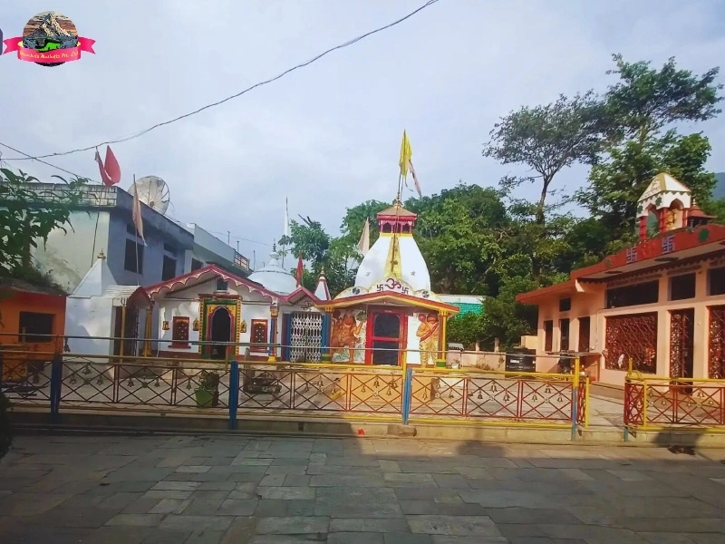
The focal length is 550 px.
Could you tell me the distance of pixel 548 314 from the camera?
21.5m

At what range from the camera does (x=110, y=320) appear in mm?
14977

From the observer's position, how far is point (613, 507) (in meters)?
5.61

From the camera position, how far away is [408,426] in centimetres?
889

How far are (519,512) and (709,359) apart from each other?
897 centimetres

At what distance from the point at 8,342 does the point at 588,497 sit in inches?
539

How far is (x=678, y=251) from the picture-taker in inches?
472

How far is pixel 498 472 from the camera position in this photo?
6902mm

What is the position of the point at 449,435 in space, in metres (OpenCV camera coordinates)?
(1.39, 2.63, 8.90)

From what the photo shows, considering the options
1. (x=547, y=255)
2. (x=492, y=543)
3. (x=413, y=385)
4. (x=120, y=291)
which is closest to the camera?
(x=492, y=543)

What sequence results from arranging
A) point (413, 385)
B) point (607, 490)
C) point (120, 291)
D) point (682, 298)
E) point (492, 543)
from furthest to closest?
point (120, 291) > point (682, 298) > point (413, 385) > point (607, 490) > point (492, 543)

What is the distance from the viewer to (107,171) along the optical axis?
1752 centimetres

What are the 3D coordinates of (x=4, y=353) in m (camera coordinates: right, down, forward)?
(-5.57, 1.26, 8.63)

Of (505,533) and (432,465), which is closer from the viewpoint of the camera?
(505,533)

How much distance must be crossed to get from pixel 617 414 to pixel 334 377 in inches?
220

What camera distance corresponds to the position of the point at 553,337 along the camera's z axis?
2073 centimetres

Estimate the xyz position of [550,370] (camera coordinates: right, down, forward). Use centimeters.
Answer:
(675, 353, 1988)

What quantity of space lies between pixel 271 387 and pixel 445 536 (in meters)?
6.39

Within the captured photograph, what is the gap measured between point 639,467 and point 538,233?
72.3ft

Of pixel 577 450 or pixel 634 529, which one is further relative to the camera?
pixel 577 450

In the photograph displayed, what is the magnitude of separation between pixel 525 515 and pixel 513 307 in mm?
20275

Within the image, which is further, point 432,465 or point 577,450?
point 577,450

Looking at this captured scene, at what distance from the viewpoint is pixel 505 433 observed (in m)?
8.95
